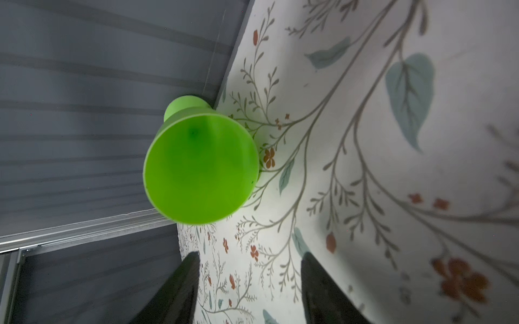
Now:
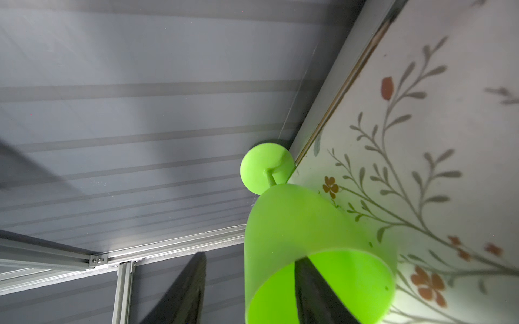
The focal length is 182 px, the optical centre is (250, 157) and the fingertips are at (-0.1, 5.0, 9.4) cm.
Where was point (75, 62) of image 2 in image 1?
out of view
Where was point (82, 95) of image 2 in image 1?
out of view
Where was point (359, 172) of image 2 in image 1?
[244, 102]
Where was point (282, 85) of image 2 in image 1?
[199, 42]
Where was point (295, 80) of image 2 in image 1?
[210, 40]
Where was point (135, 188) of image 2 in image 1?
[34, 136]
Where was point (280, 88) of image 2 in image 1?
[197, 44]
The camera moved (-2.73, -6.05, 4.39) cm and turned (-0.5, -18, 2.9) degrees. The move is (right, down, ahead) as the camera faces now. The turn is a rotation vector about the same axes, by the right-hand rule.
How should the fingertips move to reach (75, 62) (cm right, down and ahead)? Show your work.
Same point in image 1: out of view, so can't triangulate
Depth: about 12.0 cm
Right of the camera: about -11.5 cm
Down from the camera: about -5.9 cm
From the fingertips = (right, down, depth) - fingertips = (-11.5, -5.9, 12.0) - (-0.1, 5.0, 9.4) = (-11.4, -10.9, 2.6) cm
Between the fingers? no
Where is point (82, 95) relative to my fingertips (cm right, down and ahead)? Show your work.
Same point in image 1: out of view, so can't triangulate
Depth: about 13.9 cm
Right of the camera: about -12.7 cm
Down from the camera: about -4.5 cm
From the fingertips = (right, down, depth) - fingertips = (-12.7, -4.5, 13.9) - (-0.1, 5.0, 9.4) = (-12.6, -9.5, 4.5) cm
Between the fingers? no
